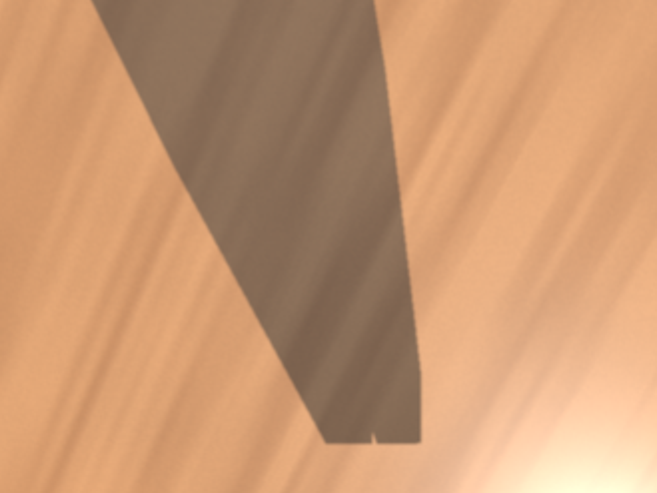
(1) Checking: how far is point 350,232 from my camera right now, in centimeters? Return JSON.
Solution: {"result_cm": 12.2}
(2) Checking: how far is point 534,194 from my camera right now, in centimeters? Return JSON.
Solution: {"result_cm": 11.5}
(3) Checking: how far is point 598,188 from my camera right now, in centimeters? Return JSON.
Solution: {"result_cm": 11.3}
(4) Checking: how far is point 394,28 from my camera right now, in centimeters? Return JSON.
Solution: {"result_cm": 11.2}
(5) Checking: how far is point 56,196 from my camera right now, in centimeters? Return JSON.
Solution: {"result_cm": 12.8}
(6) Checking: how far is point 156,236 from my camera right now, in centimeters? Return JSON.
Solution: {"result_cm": 12.7}
